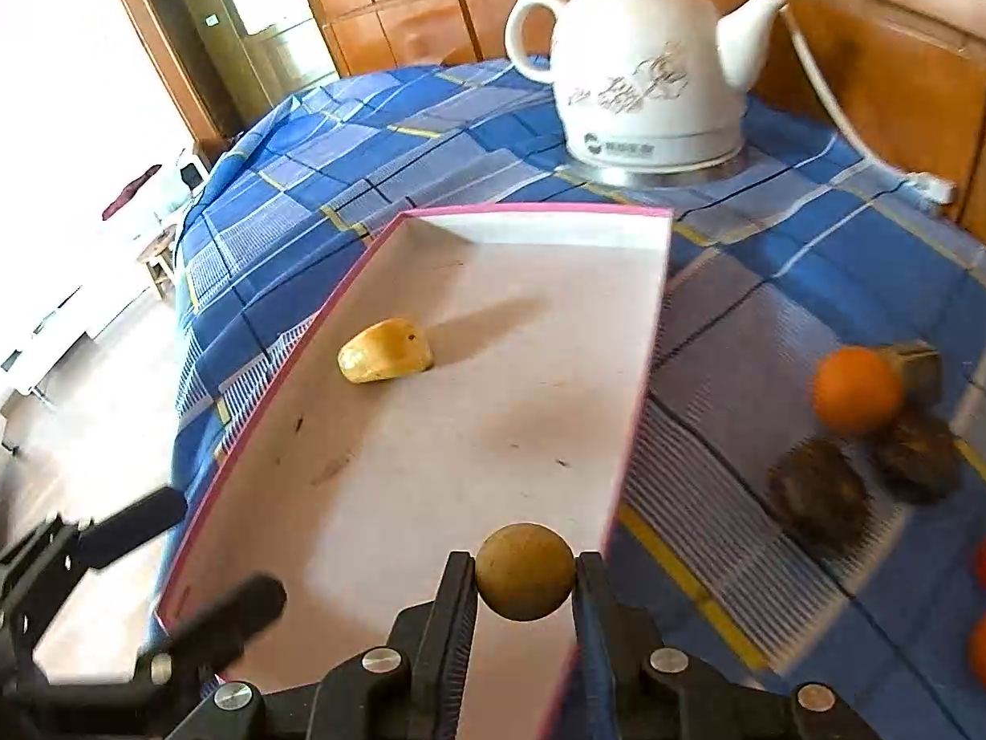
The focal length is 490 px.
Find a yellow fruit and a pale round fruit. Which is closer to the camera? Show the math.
Yellow fruit: at (393, 347), depth ≈ 24.3 cm
Pale round fruit: at (522, 560), depth ≈ 10.9 cm
Comparison: 10.9 < 24.3
Answer: pale round fruit
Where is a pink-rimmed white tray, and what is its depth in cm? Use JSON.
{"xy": [348, 491], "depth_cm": 22.8}
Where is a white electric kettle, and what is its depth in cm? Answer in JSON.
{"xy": [651, 79], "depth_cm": 25.5}
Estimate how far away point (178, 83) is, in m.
1.501
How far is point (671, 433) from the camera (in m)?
0.211
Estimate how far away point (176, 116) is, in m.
1.636
